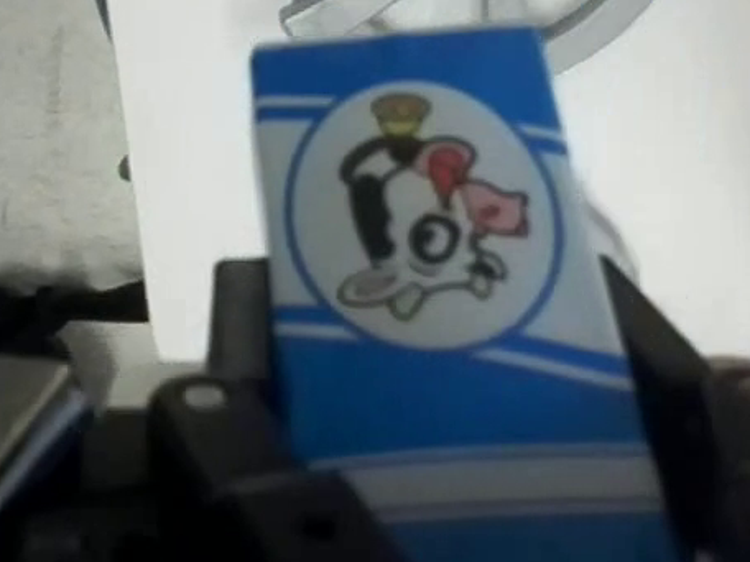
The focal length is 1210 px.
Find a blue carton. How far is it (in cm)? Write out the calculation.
Pixel: (456, 393)
Edge pixels: (275, 366), (603, 282)
Size in pixels = √((603 − 275)² + (366 − 282)²) = 339 px
Real size ≈ 3.9 cm
Distance = focal length × real size / size in pixels = 1210 × 3.9 / 339 = 13.9 cm
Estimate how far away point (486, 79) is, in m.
0.152
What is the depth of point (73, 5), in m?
0.916
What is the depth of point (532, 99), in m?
0.151
